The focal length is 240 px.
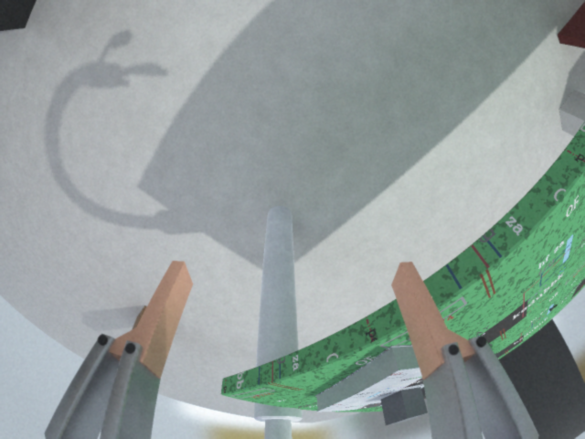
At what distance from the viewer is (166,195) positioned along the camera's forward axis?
0.811m

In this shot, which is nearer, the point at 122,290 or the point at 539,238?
the point at 539,238

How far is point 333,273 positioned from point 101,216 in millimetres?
1110

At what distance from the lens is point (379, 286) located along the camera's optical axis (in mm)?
1152

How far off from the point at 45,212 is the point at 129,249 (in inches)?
24.54

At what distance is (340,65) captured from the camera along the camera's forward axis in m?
0.586

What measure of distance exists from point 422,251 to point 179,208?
3.554ft

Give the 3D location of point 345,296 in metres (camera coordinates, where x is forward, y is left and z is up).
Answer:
(1.183, -0.273, -0.402)

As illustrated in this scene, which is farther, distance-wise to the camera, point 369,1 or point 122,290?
point 122,290

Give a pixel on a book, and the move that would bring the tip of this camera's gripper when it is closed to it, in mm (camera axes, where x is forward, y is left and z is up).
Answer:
(374, 381), offset (71, -78, -127)

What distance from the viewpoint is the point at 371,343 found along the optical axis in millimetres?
177

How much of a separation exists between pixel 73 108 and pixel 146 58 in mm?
388

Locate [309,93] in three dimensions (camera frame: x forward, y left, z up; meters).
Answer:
(0.636, -0.050, 0.369)

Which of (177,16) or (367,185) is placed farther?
(367,185)

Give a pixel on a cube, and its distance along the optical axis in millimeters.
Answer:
(403, 405), 199 millimeters

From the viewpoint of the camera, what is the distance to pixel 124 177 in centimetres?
75.6

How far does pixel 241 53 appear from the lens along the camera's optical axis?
1.829 ft

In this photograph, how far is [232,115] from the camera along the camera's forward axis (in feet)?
2.183

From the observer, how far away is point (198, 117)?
2.165ft
